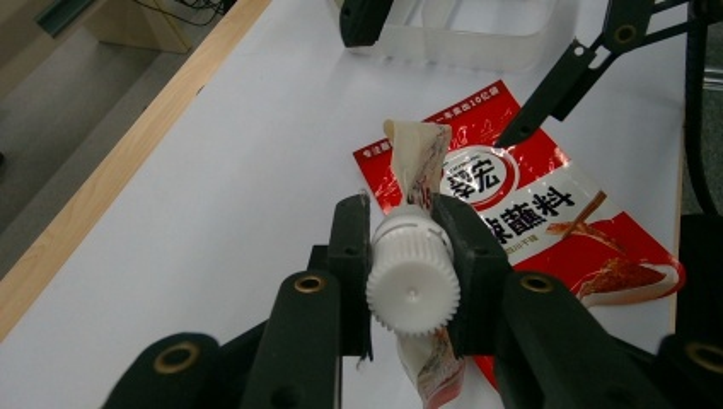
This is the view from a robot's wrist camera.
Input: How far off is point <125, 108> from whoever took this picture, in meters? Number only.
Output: 1.47
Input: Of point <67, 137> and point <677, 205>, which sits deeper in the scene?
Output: point <67, 137>
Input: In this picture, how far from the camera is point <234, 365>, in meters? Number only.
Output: 0.07
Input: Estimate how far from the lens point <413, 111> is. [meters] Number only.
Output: 0.37
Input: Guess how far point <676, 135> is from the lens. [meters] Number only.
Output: 0.30
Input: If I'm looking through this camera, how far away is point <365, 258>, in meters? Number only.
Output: 0.08
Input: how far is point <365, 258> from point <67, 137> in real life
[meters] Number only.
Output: 1.82
